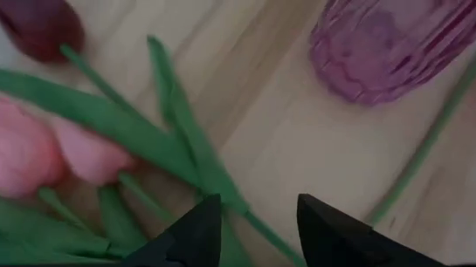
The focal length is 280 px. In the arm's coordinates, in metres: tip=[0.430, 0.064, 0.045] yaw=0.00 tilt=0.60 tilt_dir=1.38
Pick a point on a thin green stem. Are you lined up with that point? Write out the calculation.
Thin green stem: pixel (251, 222)
Where the gripper would land if lowered vertically: (246, 214)
Gap right in the picture ~ 0.003 m
Gap up in the picture ~ -0.004 m
Picture right, in the arm's axes = (cos(yaw), sin(yaw)) = (cos(0.00), sin(0.00)) = (1.000, 0.000)
Picture up, in the arm's axes = (-sin(yaw), cos(yaw)) = (0.000, 1.000)
Move = gap right * picture right + gap up * picture up = 0.003 * (1.000, 0.000) + (-0.004) * (0.000, 1.000) = (0.003, -0.004) m
Target = tip + move = (0.430, 0.064) + (0.003, -0.004) = (0.433, 0.060) m
Distance to move = sqrt(0.003**2 + (-0.004)**2) = 0.005 m
Lined up (within 0.02 m)? 0.005 < 0.02, so yes
